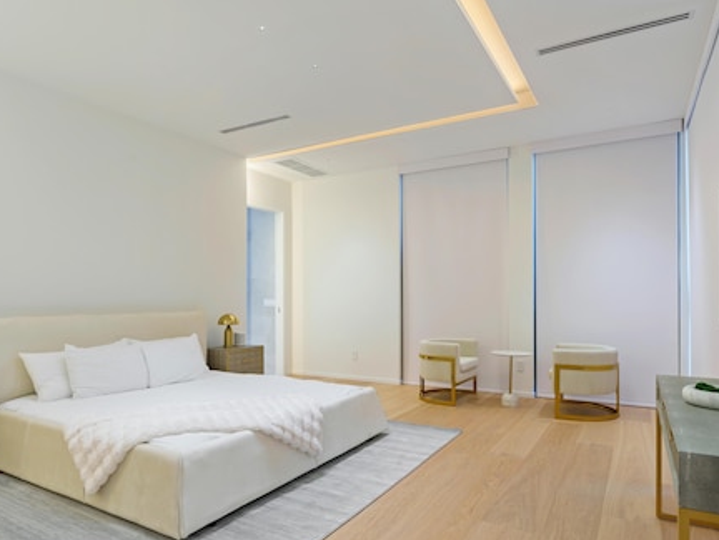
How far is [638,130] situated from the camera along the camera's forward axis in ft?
16.3

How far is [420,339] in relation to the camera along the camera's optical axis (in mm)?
6090

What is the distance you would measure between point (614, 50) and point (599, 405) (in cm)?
327

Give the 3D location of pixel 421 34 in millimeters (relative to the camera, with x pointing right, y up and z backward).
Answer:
(389, 1473, -3164)

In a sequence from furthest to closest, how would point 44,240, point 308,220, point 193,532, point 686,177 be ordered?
point 308,220
point 686,177
point 44,240
point 193,532

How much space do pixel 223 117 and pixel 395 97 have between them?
1563 millimetres

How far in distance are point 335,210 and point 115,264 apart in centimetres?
320

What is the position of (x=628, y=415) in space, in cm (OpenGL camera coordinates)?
(250, -137, -449)

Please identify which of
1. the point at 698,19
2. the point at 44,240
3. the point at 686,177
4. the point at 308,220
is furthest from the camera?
the point at 308,220

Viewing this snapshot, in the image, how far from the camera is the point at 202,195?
5.13 m

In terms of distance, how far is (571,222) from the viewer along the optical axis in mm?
5273

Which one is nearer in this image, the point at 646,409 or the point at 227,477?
the point at 227,477

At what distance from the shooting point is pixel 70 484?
8.35 feet

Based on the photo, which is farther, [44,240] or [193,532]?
[44,240]

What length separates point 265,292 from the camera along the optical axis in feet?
22.3

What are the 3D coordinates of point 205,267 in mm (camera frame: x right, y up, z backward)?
(-1644, 15, -5134)

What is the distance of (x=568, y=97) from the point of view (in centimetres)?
425

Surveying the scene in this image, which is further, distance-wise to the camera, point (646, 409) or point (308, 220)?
point (308, 220)

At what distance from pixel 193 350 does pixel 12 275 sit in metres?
1.47

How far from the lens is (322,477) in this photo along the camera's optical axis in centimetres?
294

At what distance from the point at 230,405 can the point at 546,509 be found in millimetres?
1899

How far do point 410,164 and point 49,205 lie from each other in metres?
4.00

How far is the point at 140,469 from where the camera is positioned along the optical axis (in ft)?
7.42
